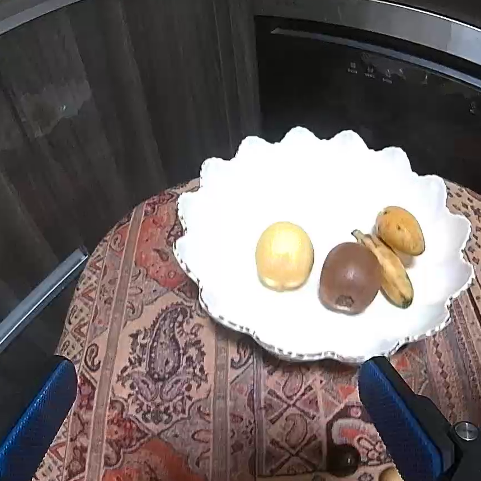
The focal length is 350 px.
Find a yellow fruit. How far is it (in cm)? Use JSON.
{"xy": [284, 255], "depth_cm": 29.2}
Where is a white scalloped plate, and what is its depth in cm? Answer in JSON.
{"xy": [277, 193], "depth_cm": 38.6}
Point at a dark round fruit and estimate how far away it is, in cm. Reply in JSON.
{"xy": [344, 461], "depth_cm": 22.2}
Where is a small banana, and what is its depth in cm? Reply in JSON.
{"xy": [389, 269], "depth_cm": 29.1}
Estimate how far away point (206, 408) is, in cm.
26.7
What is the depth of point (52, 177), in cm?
38.1
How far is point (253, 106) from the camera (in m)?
0.60
